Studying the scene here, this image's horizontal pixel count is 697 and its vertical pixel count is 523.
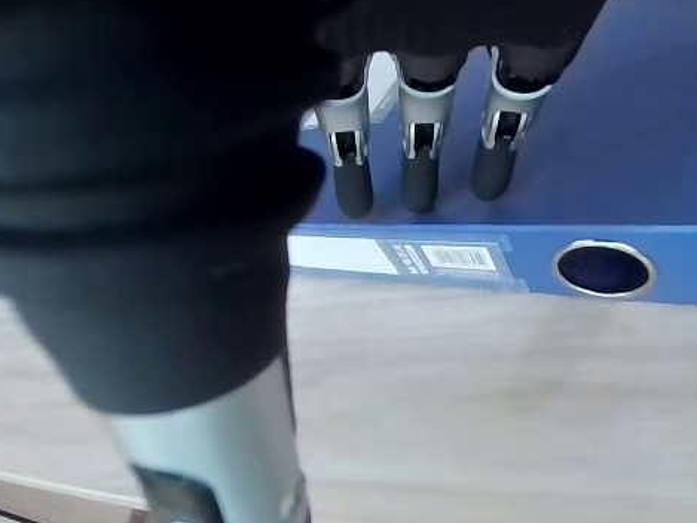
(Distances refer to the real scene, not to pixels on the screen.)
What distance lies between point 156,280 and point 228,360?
13 millimetres

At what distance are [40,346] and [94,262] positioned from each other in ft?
0.061

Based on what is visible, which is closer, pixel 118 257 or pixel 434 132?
pixel 118 257

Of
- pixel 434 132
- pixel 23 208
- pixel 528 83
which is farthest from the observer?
pixel 434 132

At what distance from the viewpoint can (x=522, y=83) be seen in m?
0.115

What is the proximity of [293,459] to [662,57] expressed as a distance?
17.9 centimetres

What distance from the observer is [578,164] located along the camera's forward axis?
14.4 centimetres

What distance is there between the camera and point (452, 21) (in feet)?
0.214

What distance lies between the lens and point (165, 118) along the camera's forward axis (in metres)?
0.043

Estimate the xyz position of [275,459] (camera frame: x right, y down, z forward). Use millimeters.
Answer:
(-10, 28, 63)

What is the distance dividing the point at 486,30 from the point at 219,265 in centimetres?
5.2

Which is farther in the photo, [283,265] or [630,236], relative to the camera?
[630,236]

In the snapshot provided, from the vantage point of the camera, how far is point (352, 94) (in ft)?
0.414

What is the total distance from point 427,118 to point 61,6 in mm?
109

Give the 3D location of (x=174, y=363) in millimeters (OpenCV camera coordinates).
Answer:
(-19, 11, 51)

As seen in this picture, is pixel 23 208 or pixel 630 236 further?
pixel 630 236

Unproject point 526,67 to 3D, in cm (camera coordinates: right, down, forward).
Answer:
(4.1, -4.4, 10.5)

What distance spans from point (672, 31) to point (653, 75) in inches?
1.06

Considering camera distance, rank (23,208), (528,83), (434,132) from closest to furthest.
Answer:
(23,208) < (528,83) < (434,132)

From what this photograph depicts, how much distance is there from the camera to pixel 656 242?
12.1 centimetres

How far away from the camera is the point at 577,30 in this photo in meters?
0.075

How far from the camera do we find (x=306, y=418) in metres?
0.192

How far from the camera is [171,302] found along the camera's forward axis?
0.047 m
